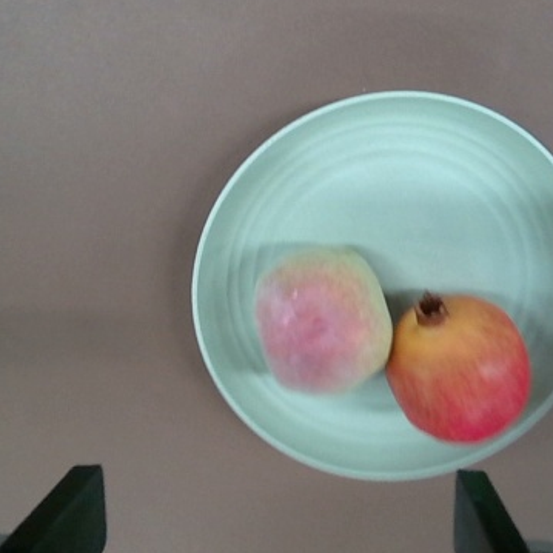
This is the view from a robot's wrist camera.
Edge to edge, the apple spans 2.9 in.
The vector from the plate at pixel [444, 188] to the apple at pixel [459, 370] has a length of 4.1 in.
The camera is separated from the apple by 11.5 in.
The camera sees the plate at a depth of 13.2 in.
